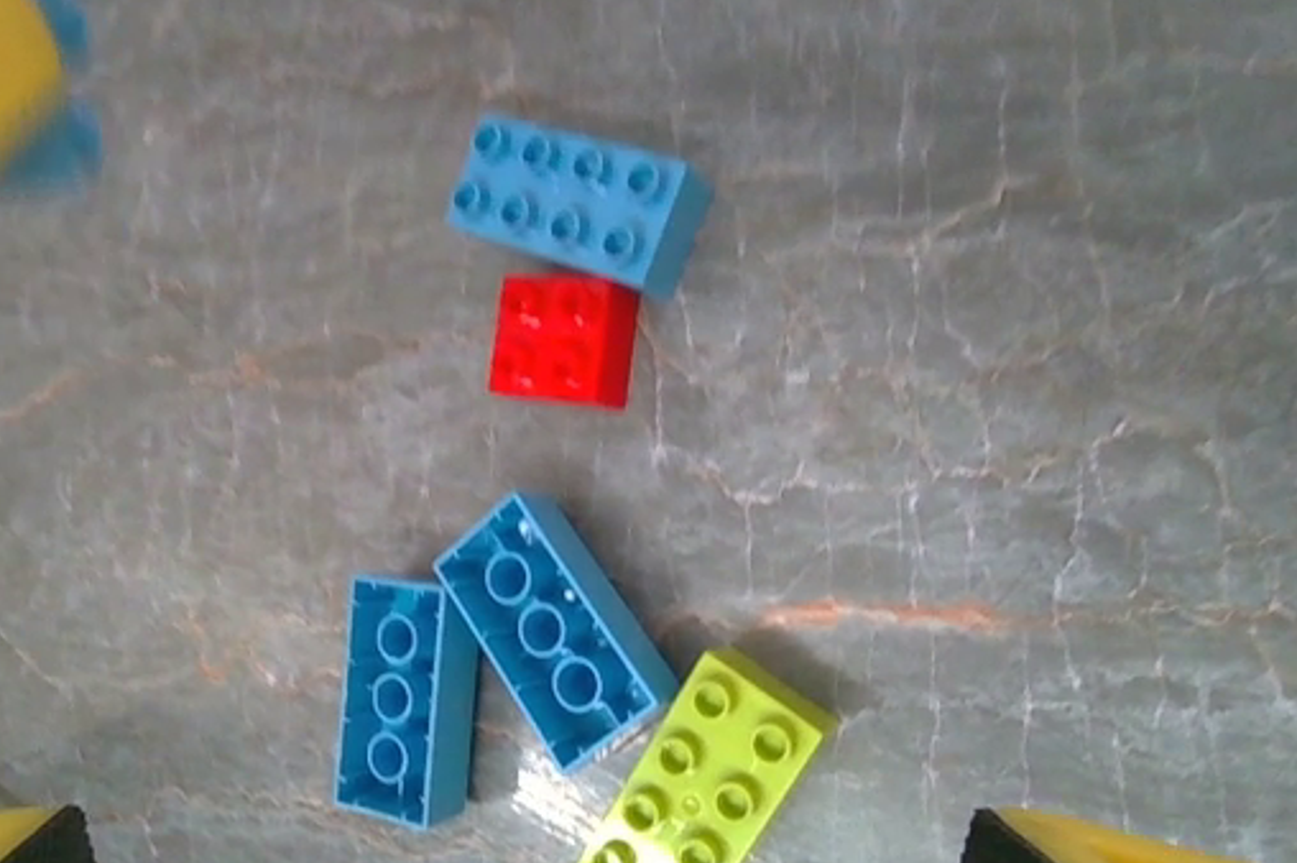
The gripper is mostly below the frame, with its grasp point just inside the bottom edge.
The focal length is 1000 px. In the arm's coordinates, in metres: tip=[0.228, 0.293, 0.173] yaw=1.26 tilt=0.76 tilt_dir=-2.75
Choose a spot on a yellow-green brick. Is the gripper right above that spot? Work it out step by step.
Yellow-green brick: at (728, 754)
Where the gripper would land: (882, 692)
Error right in the picture ≈ -0.030 m
Error up in the picture ≈ -0.014 m
Picture right, in the arm's axes = (cos(yaw), sin(yaw)) = (cos(1.26), sin(1.26)) = (0.306, 0.952)
Picture up, in the arm's axes = (-sin(yaw), cos(yaw)) = (-0.952, 0.306)
Move = error right × picture right + error up × picture up = -0.030 × (0.306, 0.952) + (-0.014) × (-0.952, 0.306) = (0.004, -0.033) m
New position = tip + move = (0.228, 0.293) + (0.004, -0.033) = (0.232, 0.260) m
Distance to move = √(0.004² + (-0.033)²) = 0.033 m
Lined up (within 0.02 m)? 0.033 ≥ 0.02, so no
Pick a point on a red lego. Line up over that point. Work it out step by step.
Red lego: at (565, 345)
Where the gripper would land: (882, 692)
Error right in the picture ≈ -0.071 m
Error up in the picture ≈ 0.084 m
Picture right, in the arm's axes = (cos(yaw), sin(yaw)) = (cos(1.26), sin(1.26)) = (0.306, 0.952)
Picture up, in the arm's axes = (-sin(yaw), cos(yaw)) = (-0.952, 0.306)
Move = error right × picture right + error up × picture up = -0.071 × (0.306, 0.952) + 0.084 × (-0.952, 0.306) = (-0.102, -0.042) m
New position = tip + move = (0.228, 0.293) + (-0.102, -0.042) = (0.126, 0.251) m
Distance to move = √((-0.102)² + (-0.042)²) = 0.110 m
Lined up to begin with (within 0.02 m)? 0.110 ≥ 0.02, so no
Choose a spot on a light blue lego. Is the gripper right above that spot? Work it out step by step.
Light blue lego: at (412, 652)
Where the gripper would land: (882, 692)
Error right in the picture ≈ -0.115 m
Error up in the picture ≈ 0.006 m
Picture right, in the arm's axes = (cos(yaw), sin(yaw)) = (cos(1.26), sin(1.26)) = (0.306, 0.952)
Picture up, in the arm's axes = (-sin(yaw), cos(yaw)) = (-0.952, 0.306)
Move = error right × picture right + error up × picture up = -0.115 × (0.306, 0.952) + 0.006 × (-0.952, 0.306) = (-0.041, -0.108) m
New position = tip + move = (0.228, 0.293) + (-0.041, -0.108) = (0.187, 0.185) m
Distance to move = √((-0.041)² + (-0.108)²) = 0.116 m
Lined up (within 0.02 m)? 0.116 ≥ 0.02, so no
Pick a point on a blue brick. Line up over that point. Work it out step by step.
Blue brick: at (565, 642)
Where the gripper would land: (882, 692)
Error right in the picture ≈ -0.070 m
Error up in the picture ≈ 0.010 m
Picture right, in the arm's axes = (cos(yaw), sin(yaw)) = (cos(1.26), sin(1.26)) = (0.306, 0.952)
Picture up, in the arm's axes = (-sin(yaw), cos(yaw)) = (-0.952, 0.306)
Move = error right × picture right + error up × picture up = -0.070 × (0.306, 0.952) + 0.010 × (-0.952, 0.306) = (-0.031, -0.064) m
New position = tip + move = (0.228, 0.293) + (-0.031, -0.064) = (0.197, 0.229) m
Distance to move = √((-0.031)² + (-0.064)²) = 0.071 m
Lined up to begin with (within 0.02 m)? 0.071 ≥ 0.02, so no
